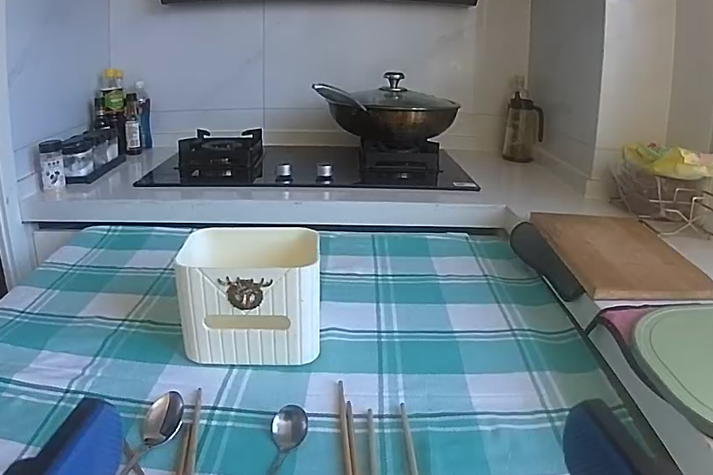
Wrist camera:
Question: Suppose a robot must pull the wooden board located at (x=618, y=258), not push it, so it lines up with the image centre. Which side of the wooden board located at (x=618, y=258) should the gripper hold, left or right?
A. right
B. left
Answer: B

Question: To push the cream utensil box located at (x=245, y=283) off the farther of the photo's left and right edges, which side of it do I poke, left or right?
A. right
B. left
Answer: B

